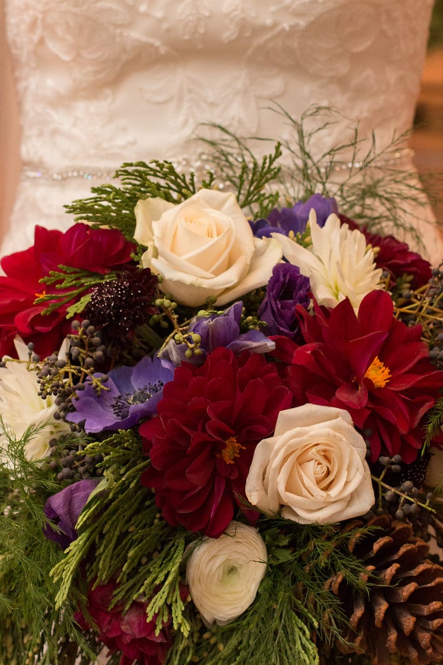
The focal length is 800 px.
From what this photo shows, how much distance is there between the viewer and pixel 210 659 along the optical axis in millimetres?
578

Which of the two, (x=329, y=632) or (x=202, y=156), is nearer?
(x=329, y=632)

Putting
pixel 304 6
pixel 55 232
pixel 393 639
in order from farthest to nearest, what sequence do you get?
pixel 304 6
pixel 55 232
pixel 393 639

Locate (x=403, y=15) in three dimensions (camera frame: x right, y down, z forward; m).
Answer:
(0.25, -0.43, 1.07)

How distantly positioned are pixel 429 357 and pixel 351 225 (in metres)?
0.15

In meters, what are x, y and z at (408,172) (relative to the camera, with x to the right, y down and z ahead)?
(0.23, -0.20, 0.97)

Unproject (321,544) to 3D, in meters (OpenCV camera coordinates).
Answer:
(0.07, 0.15, 0.57)

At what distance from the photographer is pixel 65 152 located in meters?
1.08

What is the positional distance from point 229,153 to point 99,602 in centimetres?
54

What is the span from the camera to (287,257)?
654 millimetres

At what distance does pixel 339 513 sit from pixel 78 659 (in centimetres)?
40

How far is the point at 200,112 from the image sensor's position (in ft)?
3.40

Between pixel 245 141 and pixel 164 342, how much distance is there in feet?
1.65

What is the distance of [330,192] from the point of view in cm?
89

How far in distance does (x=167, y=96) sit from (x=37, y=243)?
0.43 metres

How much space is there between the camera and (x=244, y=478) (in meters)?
0.57

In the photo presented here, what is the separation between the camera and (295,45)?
3.35 feet

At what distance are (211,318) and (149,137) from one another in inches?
21.3

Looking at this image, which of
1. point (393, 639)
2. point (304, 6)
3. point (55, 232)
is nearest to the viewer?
point (393, 639)

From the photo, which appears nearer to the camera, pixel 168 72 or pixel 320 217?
pixel 320 217

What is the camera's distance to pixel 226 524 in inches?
22.2

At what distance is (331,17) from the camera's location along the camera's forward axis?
1.01m

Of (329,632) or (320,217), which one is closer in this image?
(329,632)
